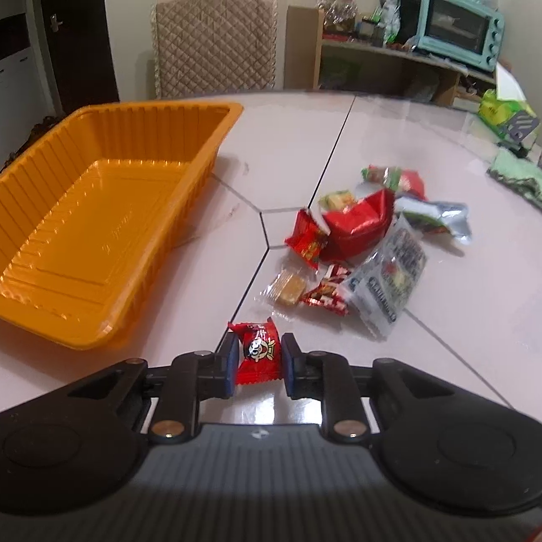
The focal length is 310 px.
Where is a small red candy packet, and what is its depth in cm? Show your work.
Pixel: (262, 349)
Opposite edges: (252, 323), (260, 382)
Size in pixels = √((260 - 252)² + (382 - 323)²) = 60 px
Physical size ≈ 2.9 cm
Distance = focal length × physical size / size in pixels = 310 × 2.9 / 60 = 15.0 cm
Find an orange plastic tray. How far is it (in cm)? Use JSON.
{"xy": [62, 247], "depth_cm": 24.4}
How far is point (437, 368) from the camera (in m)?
0.178
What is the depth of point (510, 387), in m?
0.160
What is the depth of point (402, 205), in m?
0.253
